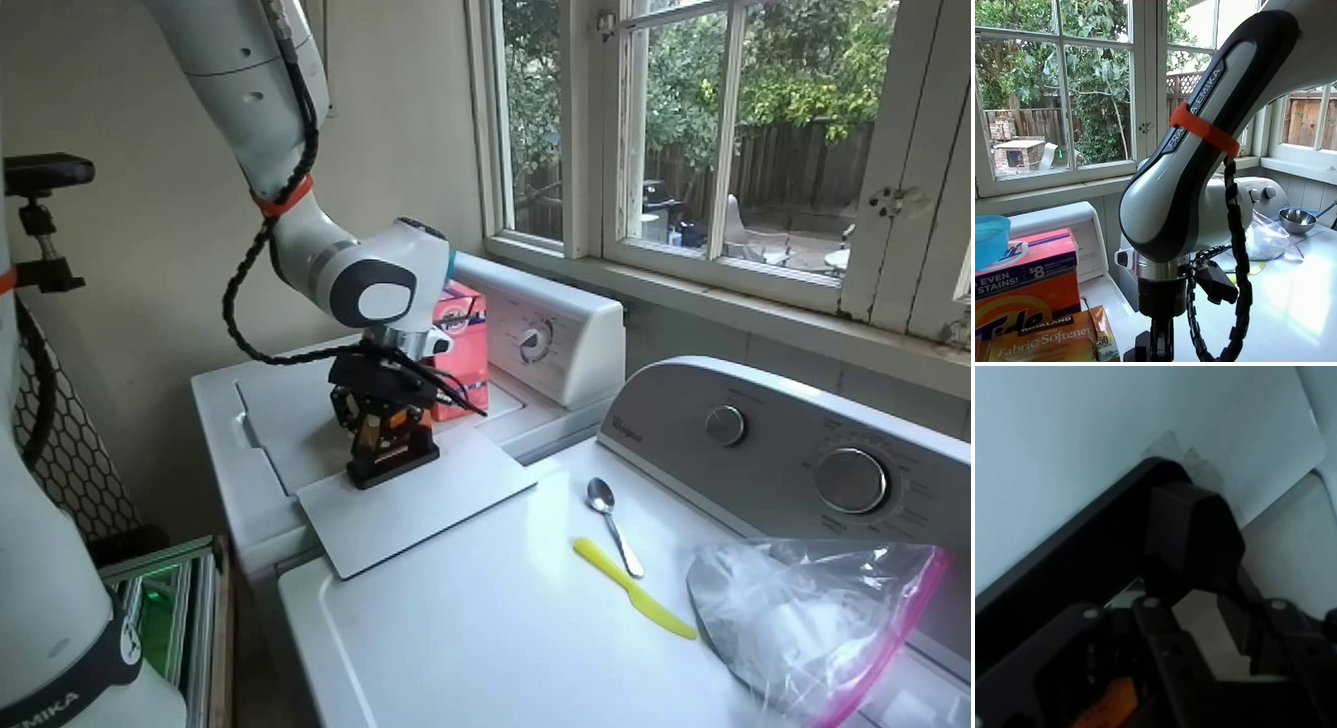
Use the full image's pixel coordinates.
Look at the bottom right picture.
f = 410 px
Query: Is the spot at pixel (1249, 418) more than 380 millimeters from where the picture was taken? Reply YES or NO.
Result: NO
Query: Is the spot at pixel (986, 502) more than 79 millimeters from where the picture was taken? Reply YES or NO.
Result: YES
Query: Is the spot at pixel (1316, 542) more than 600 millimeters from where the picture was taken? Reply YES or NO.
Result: NO
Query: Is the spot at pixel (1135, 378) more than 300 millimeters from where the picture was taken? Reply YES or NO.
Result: NO
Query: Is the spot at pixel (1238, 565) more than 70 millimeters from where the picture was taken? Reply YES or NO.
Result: YES
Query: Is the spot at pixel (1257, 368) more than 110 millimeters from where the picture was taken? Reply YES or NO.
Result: YES
